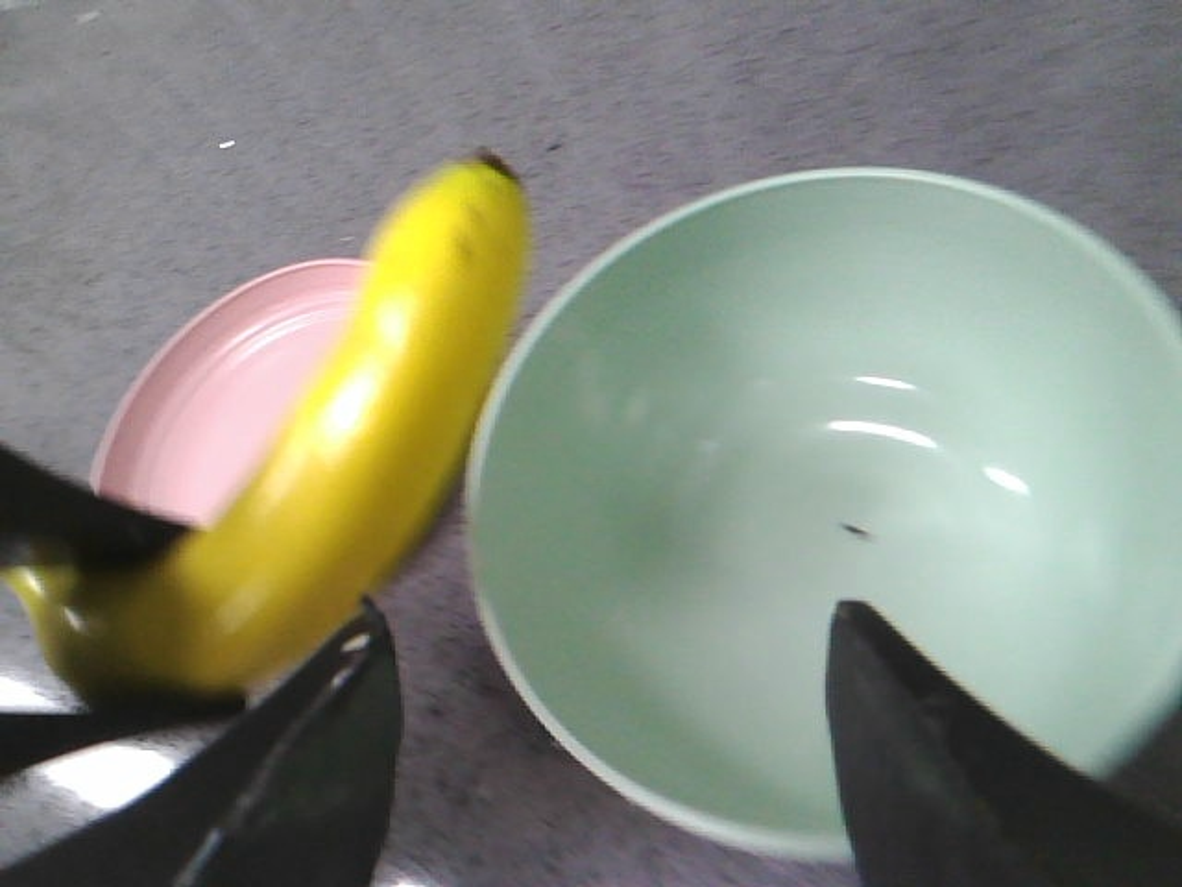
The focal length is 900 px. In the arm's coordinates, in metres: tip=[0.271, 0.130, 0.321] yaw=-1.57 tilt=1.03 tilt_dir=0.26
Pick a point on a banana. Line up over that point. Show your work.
Banana: pixel (207, 619)
Where the gripper would land: (797, 827)
Offset right in the picture ≈ -0.119 m
Offset up in the picture ≈ 0.047 m
Picture right, in the arm's axes = (cos(yaw), sin(yaw)) = (cos(-1.57), sin(-1.57)) = (0.001, -1.000)
Picture up, in the arm's axes = (-sin(yaw), cos(yaw)) = (1.000, 0.001)
Move = offset right × picture right + offset up × picture up = -0.119 × (0.001, -1.000) + 0.047 × (1.000, 0.001) = (0.047, 0.119) m
Goal = tip + move = (0.271, 0.130) + (0.047, 0.119) = (0.318, 0.249) m
Length of the move = √(0.047² + 0.119²) = 0.128 m
Lined up already (within 0.02 m)? 0.128 ≥ 0.02, so no
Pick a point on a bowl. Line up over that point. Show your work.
Bowl: pixel (889, 388)
Where the gripper would land: (797, 827)
Offset right in the picture ≈ 0.041 m
Offset up in the picture ≈ 0.152 m
Picture right, in the arm's axes = (cos(yaw), sin(yaw)) = (cos(-1.57), sin(-1.57)) = (0.001, -1.000)
Picture up, in the arm's axes = (-sin(yaw), cos(yaw)) = (1.000, 0.001)
Move = offset right × picture right + offset up × picture up = 0.041 × (0.001, -1.000) + 0.152 × (1.000, 0.001) = (0.152, -0.041) m
Goal = tip + move = (0.271, 0.130) + (0.152, -0.041) = (0.423, 0.089) m
Length of the move = √(0.152² + (-0.041)²) = 0.157 m
Lined up already (within 0.02 m)? 0.157 ≥ 0.02, so no
